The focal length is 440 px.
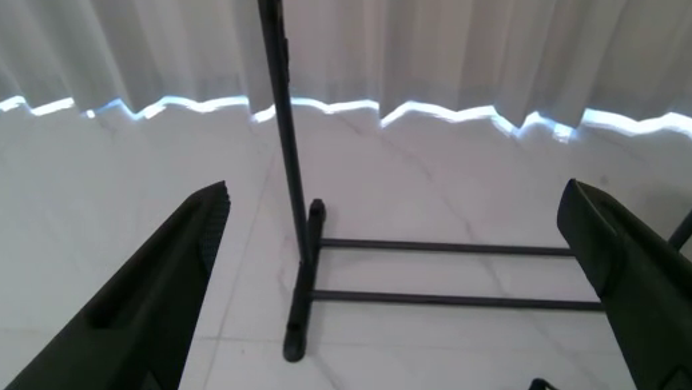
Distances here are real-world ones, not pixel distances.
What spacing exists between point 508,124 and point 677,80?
0.505m

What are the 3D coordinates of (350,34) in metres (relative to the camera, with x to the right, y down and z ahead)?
(0.015, -0.464, 1.251)

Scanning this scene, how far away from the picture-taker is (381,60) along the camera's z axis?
1.240m

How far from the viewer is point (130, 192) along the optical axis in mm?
1158

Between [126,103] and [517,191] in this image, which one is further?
[126,103]

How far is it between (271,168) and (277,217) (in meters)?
0.192

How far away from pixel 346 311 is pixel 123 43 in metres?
1.043

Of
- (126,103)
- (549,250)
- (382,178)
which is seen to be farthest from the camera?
(126,103)

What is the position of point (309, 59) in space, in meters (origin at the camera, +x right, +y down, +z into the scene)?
(-0.109, -0.410, 1.315)

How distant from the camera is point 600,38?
3.777 ft

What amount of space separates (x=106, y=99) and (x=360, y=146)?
0.845 metres

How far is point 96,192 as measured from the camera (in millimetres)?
1160

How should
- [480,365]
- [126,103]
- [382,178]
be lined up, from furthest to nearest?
1. [126,103]
2. [382,178]
3. [480,365]

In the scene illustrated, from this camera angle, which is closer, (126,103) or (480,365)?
(480,365)

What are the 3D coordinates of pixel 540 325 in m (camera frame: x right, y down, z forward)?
(0.391, 0.261, 0.847)

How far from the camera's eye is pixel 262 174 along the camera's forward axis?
1.209 meters

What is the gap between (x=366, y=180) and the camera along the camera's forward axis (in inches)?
46.32

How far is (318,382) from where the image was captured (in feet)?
2.532

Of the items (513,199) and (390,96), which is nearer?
(513,199)

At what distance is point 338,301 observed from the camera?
0.901 metres

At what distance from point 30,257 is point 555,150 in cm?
140.2

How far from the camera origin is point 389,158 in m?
1.249

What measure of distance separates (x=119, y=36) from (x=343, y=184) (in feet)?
2.616
